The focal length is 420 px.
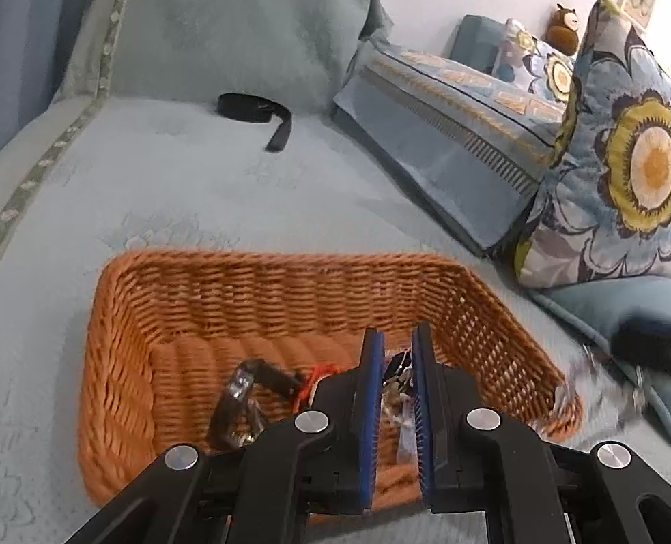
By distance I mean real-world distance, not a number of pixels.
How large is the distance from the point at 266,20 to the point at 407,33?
0.539m

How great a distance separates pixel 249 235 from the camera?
17.81 inches

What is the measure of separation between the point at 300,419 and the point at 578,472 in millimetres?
58

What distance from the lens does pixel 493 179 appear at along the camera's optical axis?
58.1cm

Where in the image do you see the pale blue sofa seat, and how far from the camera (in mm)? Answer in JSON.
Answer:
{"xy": [278, 193], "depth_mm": 565}

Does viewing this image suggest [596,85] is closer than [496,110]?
Yes

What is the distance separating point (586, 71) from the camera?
39.8cm

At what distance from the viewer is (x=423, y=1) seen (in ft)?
3.848

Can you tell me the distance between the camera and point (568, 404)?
9.20 inches

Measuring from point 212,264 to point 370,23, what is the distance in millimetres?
1084

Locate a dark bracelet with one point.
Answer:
(250,386)

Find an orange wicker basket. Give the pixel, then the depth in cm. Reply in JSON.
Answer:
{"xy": [291, 290], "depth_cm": 31.4}

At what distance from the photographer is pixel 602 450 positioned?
0.204 feet

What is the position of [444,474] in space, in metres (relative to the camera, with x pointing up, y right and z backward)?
(-0.038, 0.019, -0.070)

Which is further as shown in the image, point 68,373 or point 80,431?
point 68,373

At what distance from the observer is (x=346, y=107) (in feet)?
3.350

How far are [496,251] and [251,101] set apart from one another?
0.687 m

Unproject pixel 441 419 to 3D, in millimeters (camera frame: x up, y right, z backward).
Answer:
(-31, 21, -82)

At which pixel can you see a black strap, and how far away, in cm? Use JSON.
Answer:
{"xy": [257, 112], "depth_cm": 92.2}

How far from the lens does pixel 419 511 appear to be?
0.222 m

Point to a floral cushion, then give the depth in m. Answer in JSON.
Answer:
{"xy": [638, 166], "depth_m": 0.390}

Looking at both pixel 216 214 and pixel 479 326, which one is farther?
pixel 216 214
